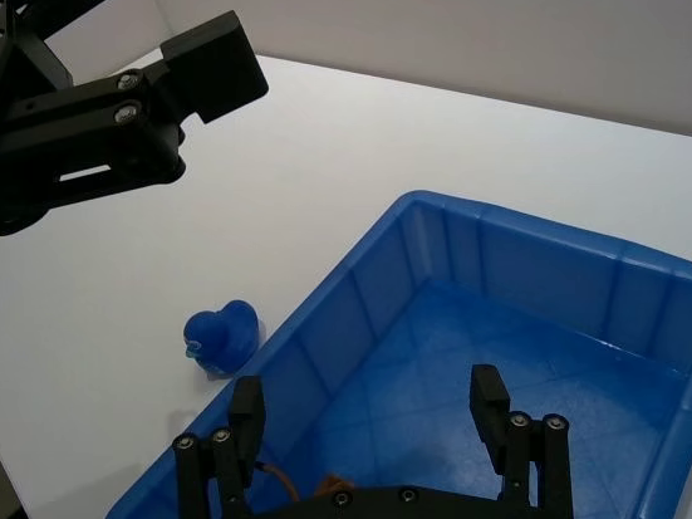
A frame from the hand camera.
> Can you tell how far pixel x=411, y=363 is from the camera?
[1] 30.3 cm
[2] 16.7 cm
[1] 30.3 cm
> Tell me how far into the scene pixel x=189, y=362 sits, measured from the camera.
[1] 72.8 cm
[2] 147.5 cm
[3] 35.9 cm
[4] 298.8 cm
[3] 35.9 cm
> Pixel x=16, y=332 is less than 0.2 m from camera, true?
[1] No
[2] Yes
[1] No
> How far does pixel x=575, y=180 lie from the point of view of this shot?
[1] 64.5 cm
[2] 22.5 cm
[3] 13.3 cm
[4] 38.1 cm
[4] 38.1 cm
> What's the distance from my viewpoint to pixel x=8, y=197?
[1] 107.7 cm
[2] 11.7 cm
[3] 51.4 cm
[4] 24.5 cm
[2] 11.7 cm
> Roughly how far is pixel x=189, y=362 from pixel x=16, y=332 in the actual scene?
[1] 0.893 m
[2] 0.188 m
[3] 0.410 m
[2] 0.188 m
